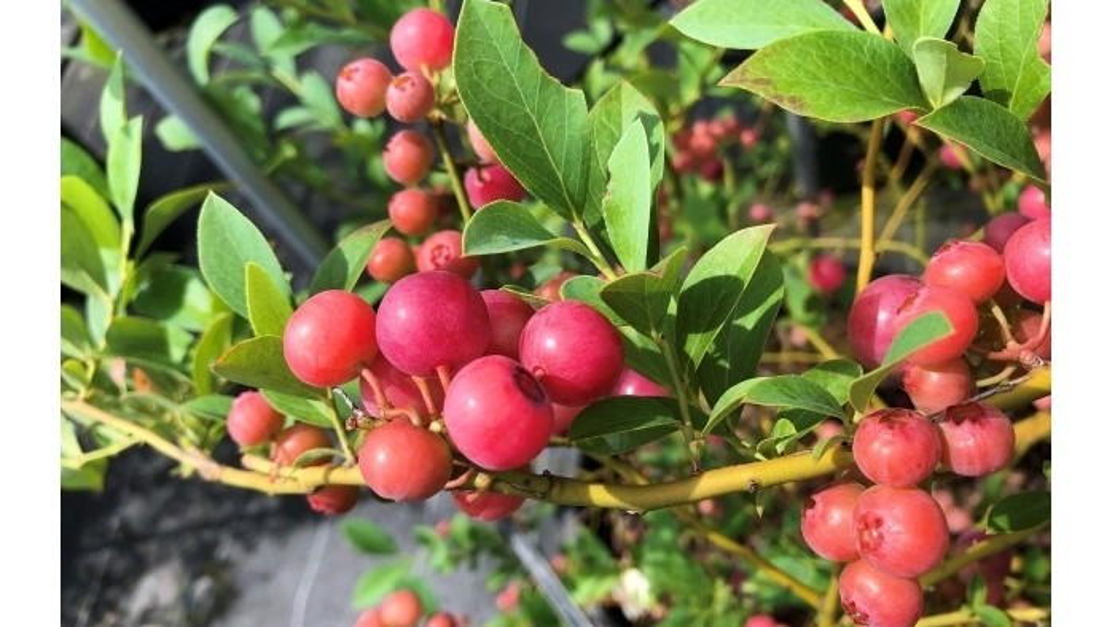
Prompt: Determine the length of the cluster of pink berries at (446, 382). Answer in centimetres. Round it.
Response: around 6 cm

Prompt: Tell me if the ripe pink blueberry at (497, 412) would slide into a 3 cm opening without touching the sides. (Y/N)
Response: Y

